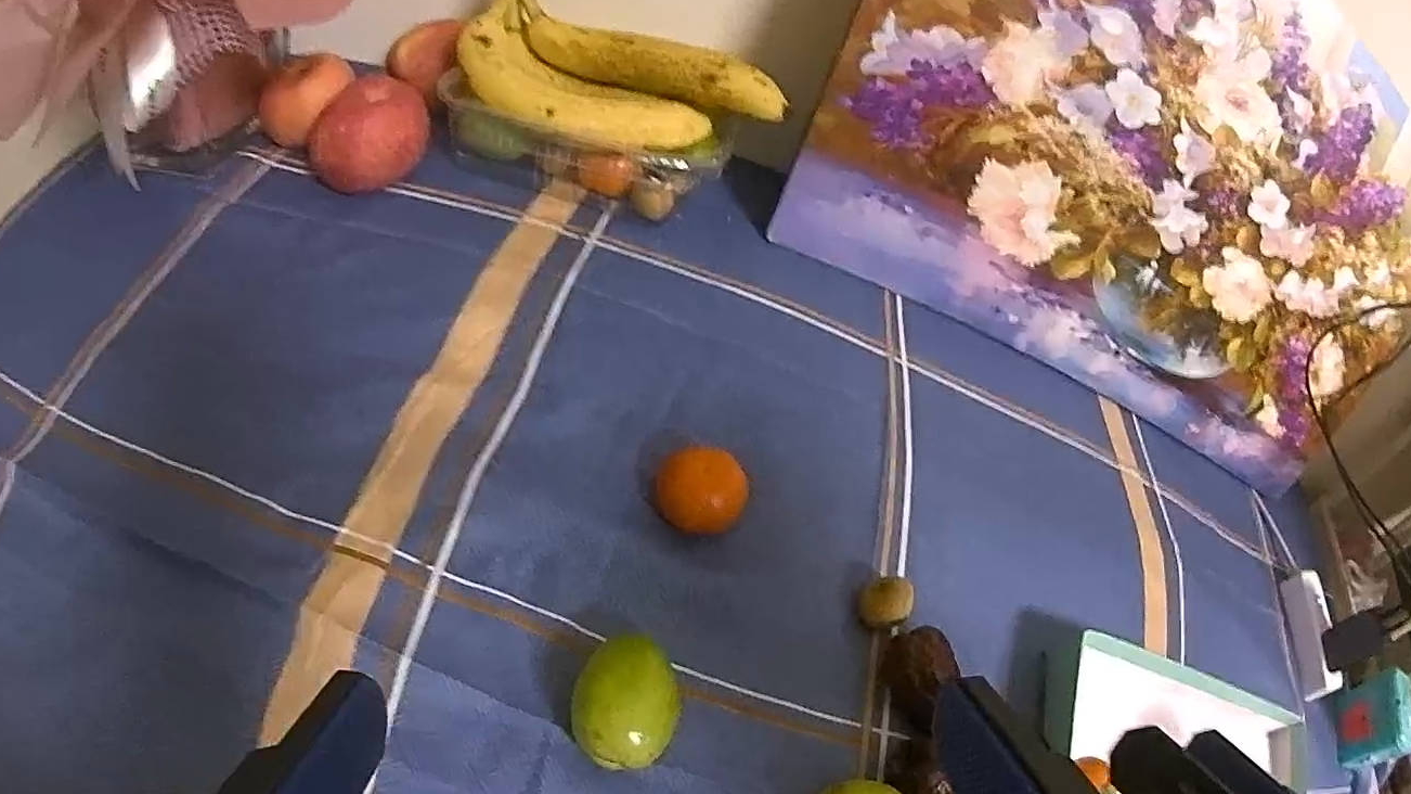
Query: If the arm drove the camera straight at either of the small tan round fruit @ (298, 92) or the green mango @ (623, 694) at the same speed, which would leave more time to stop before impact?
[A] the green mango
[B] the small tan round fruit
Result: [B]
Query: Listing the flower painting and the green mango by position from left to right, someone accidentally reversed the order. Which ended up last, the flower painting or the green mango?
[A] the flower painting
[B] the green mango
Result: [B]
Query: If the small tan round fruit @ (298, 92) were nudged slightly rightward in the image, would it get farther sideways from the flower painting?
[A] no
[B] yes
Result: [A]
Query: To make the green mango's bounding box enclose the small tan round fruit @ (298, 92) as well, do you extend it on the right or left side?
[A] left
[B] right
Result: [A]
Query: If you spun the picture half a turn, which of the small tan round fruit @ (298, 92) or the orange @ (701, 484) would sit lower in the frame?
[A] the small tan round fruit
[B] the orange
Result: [A]
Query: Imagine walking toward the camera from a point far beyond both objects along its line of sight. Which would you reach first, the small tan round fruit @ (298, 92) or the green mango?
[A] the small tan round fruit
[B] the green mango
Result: [A]
